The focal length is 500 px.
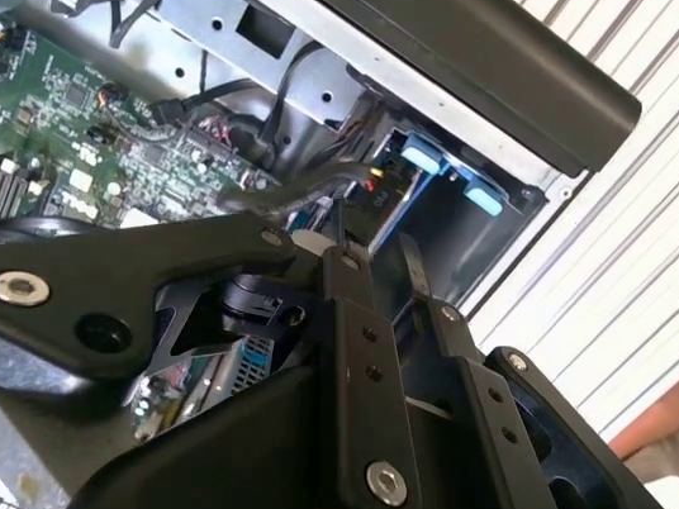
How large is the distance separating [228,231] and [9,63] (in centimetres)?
31.0

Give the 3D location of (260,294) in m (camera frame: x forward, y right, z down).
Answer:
(0.105, -0.016, 0.008)

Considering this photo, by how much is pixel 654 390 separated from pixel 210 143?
1.411 feet

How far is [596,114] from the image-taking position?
180 mm

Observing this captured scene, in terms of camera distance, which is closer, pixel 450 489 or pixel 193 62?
pixel 450 489

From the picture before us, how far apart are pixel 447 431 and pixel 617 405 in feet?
1.452

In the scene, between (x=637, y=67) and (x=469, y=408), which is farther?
(x=637, y=67)

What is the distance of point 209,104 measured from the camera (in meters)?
0.332

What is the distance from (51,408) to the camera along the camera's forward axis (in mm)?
64

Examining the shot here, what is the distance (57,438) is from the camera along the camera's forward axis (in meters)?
0.062

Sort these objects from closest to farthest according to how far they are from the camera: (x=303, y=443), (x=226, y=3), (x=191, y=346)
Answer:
(x=303, y=443) → (x=191, y=346) → (x=226, y=3)

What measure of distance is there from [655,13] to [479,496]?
0.363 metres

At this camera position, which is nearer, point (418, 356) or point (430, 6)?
point (418, 356)

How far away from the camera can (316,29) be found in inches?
6.81

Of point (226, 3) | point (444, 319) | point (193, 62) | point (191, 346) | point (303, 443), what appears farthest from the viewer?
point (193, 62)

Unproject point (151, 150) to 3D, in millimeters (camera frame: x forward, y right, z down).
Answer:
(342, -127, -71)

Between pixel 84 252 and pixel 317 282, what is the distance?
0.050 m

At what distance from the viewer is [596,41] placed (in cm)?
32.8

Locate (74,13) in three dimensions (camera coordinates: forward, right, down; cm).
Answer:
(19.1, -10.0, -9.1)

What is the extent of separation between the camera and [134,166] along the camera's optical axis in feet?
1.139

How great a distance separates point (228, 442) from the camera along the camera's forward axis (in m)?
0.067

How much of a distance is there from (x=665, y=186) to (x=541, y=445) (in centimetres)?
34.2

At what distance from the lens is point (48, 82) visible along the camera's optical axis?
0.327 meters
